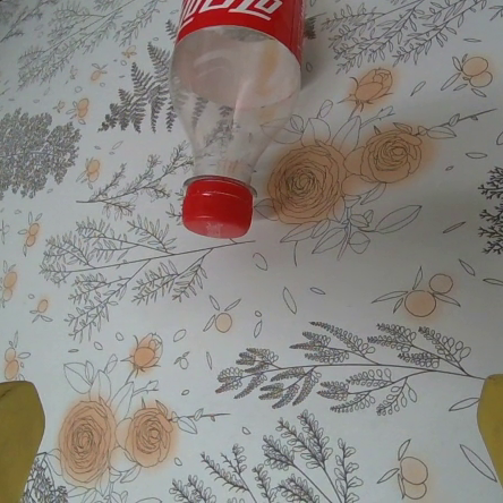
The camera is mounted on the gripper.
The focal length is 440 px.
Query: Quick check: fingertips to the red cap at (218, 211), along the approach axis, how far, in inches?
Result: 3.9
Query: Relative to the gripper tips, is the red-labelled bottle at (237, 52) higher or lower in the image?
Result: higher
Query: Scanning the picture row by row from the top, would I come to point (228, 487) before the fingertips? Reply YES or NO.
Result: NO
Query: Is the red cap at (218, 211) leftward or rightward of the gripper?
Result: left
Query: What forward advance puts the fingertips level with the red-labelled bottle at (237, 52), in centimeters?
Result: 13.8
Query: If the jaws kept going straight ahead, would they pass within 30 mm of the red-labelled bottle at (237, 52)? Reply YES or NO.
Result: NO
